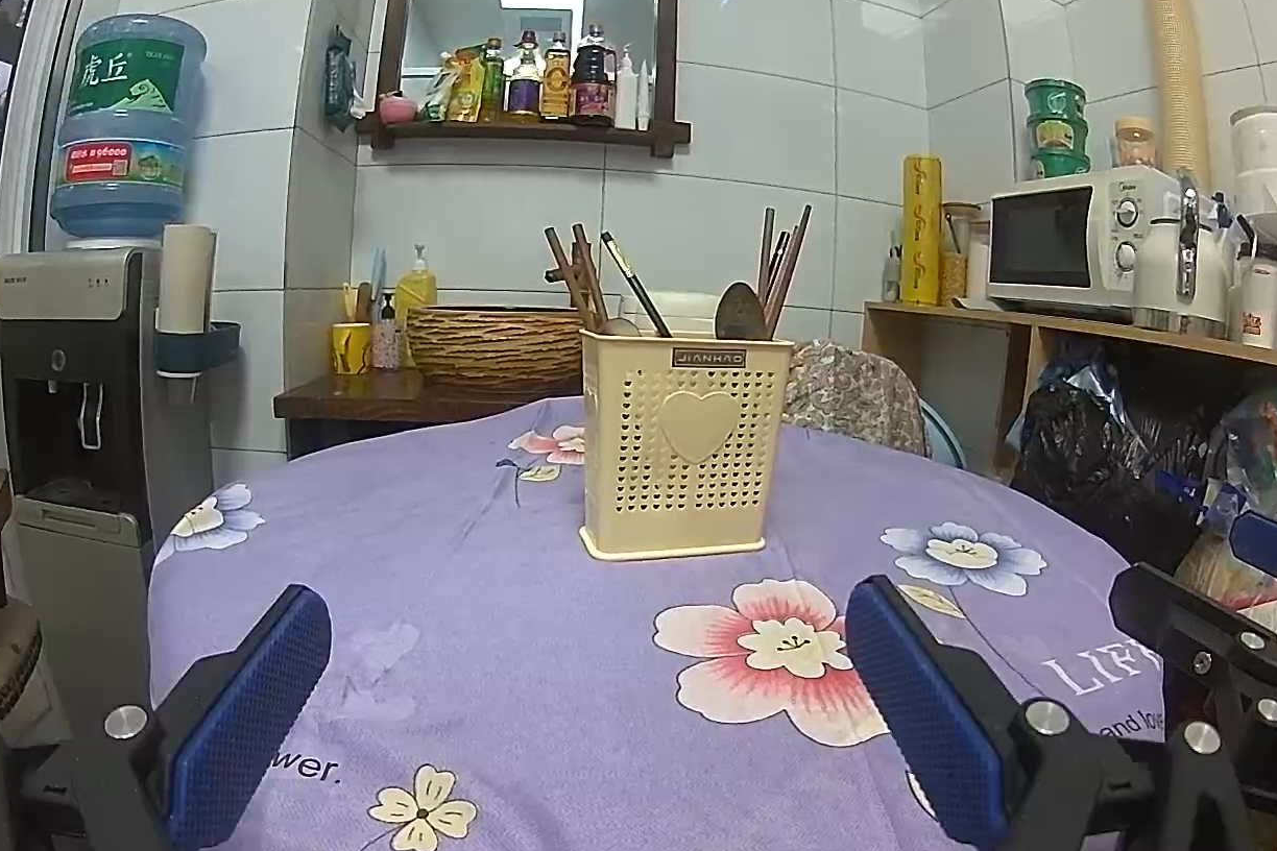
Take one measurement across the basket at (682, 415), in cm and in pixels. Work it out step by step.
Physical size ≈ 13.7 cm
Edge pixels: (585, 445), (774, 454)
Size in the image = sqrt((774 - 585)^2 + (454 - 445)^2) = 189 px
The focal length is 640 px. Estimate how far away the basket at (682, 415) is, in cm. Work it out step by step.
Depth = focal length * physical size / size in the image = 640 * 13.7 / 189 = 46.4 cm
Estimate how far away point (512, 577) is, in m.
0.405
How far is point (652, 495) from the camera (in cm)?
43.7
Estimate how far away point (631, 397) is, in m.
0.416
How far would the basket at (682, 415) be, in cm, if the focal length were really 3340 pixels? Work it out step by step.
Depth = focal length * physical size / size in the image = 3340 * 13.7 / 189 = 242.1 cm
